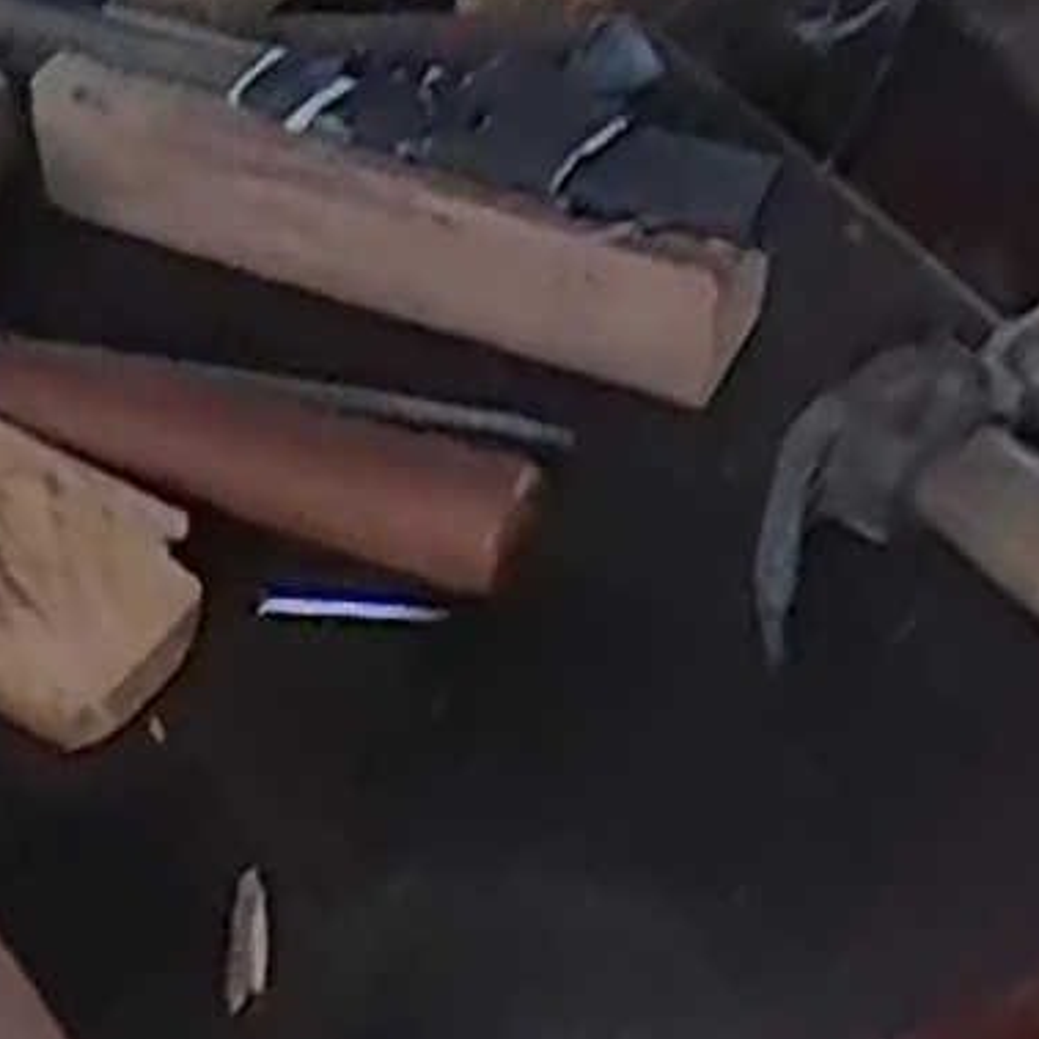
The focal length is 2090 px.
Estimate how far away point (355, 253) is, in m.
0.500
